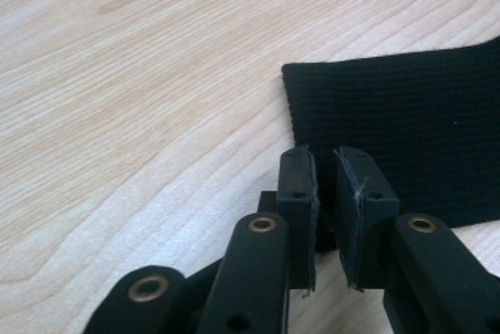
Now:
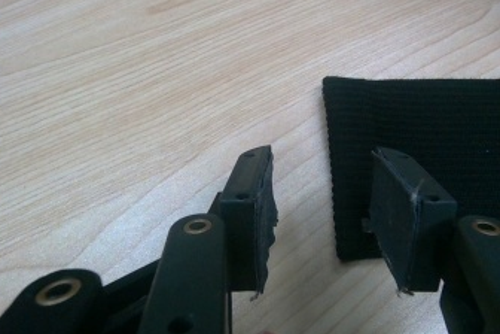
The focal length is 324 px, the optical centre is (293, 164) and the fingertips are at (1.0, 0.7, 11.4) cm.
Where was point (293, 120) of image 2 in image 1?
[252, 108]
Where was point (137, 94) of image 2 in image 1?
[92, 98]
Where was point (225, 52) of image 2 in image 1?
[179, 47]
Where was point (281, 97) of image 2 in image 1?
[238, 87]
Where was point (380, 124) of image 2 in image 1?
[343, 108]
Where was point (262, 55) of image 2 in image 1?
[217, 46]
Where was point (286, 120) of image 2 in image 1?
[244, 109]
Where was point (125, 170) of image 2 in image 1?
[84, 177]
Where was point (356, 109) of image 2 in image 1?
[318, 95]
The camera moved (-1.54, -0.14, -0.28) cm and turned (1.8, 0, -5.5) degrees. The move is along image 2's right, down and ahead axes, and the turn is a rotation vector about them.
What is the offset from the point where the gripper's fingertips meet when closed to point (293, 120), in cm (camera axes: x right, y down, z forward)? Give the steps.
In image 1: (252, 108)
Lens distortion: small
Without the rotation = (252, 108) rotated by (-1.8, 0, 5.5) degrees = (257, 115)
Parallax in x = 257 - 293 = -36 px
Pixels from centre = 257 - 293 = -36 px
Depth = (focal length · move right - pixels from centre · move ahead) / parallax = (324 · (-1.54) - (-36) · (-0.28)) / (-36) = (-498.96 - 10.08) / (-36) = -509.04 / (-36) = 14.1 cm
Right of the camera = (x - centre x) · depth / focal length = (293 - 293) · 14.1 / 324 = 0.0 cm
Down from the camera = (y - centre y) · depth / focal length = (120 - 164) · 14.1 / 324 = -1.9 cm
Offset = (right, down, depth) - fingertips = (0.0, -1.9, 14.1) - (1.0, 0.7, 11.4) = (-1.0, -2.6, 2.7) cm
Between the fingers? no
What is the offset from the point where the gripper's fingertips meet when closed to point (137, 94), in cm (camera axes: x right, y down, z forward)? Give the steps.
In image 1: (92, 98)
Lens distortion: small
Without the rotation = (92, 98) rotated by (-1.8, 0, 5.5) degrees = (100, 90)
Parallax in x = 100 - 137 = -37 px
Pixels from centre = 100 - 293 = -193 px
Depth = (focal length · move right - pixels from centre · move ahead) / parallax = (324 · (-1.54) - (-193) · (-0.28)) / (-37) = (-498.96 - 54.04) / (-37) = -553 / (-37) = 14.9 cm
Right of the camera = (x - centre x) · depth / focal length = (137 - 293) · 14.9 / 324 = -7.2 cm
Down from the camera = (y - centre y) · depth / focal length = (94 - 164) · 14.9 / 324 = -3.2 cm
Offset = (right, down, depth) - fingertips = (-7.2, -3.2, 14.9) - (1.0, 0.7, 11.4) = (-8.2, -3.9, 3.5) cm
Between the fingers? no
